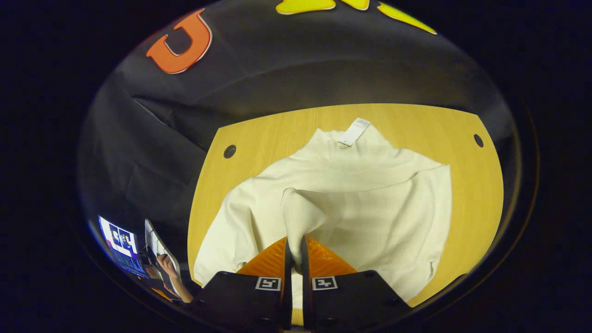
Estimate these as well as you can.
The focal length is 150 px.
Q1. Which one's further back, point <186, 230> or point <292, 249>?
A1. Point <186, 230>.

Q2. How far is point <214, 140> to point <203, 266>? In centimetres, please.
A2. Around 56.9 cm.

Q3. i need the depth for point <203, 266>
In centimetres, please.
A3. Around 30.2 cm.

